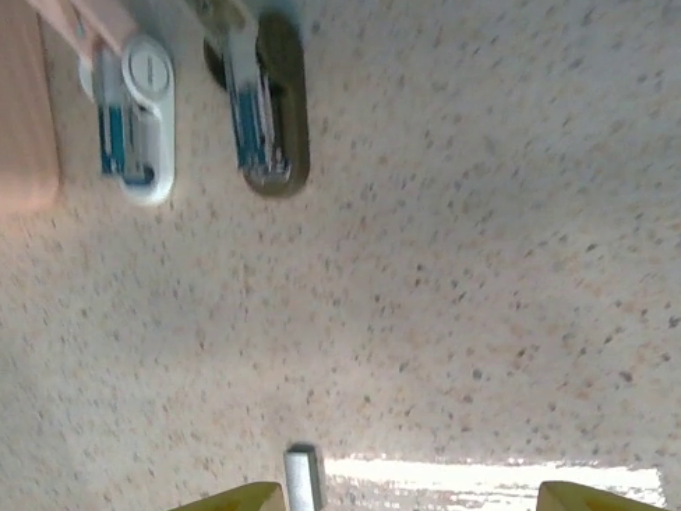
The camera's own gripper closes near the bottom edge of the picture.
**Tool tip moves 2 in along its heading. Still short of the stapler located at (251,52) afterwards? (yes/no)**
yes

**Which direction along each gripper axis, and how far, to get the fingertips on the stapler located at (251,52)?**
left 0.055 m, up 0.068 m, forward 0.144 m

